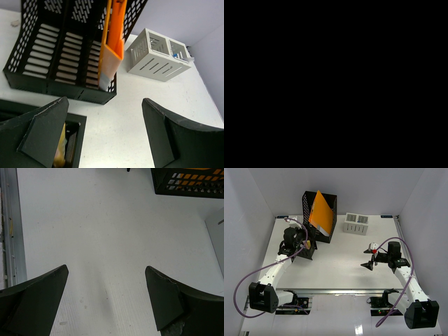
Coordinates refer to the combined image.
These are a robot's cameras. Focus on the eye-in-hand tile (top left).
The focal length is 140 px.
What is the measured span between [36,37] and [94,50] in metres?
0.189

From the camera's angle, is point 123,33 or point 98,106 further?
point 98,106

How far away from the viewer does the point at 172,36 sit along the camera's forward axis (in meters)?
0.712

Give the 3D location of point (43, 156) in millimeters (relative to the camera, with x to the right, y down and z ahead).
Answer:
(-47, 52, 98)

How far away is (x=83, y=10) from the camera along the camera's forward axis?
42.5 centimetres

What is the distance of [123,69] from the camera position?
20.47 inches

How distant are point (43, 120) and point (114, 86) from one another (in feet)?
0.921

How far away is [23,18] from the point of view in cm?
31.1

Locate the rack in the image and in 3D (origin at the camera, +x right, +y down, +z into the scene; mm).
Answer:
(42, 52), at (-201, -98, 411)

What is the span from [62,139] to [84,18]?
38.0cm

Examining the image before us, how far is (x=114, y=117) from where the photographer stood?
0.422 m

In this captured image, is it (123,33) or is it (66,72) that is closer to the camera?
(123,33)

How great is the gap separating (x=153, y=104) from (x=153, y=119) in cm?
1.3

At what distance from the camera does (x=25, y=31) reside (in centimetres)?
34.7

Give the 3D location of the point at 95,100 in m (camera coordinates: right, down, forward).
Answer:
(-0.040, 0.045, 0.392)

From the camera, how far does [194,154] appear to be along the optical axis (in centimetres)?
6.1

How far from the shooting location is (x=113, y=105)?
437 mm

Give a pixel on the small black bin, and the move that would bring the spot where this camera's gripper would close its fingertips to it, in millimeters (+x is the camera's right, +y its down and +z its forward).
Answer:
[75,140], offset (-54, 80, 89)
